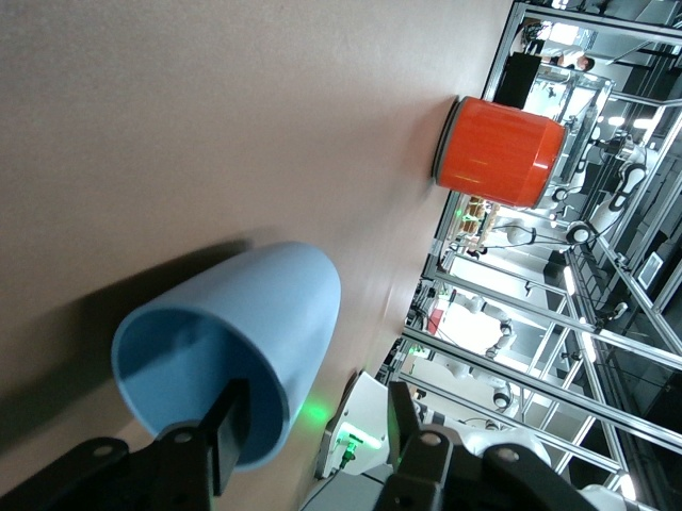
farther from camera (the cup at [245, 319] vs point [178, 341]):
point [178, 341]
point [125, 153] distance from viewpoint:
0.13 metres
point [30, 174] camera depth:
0.11 metres
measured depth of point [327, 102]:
0.27 metres
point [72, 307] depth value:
0.13 metres
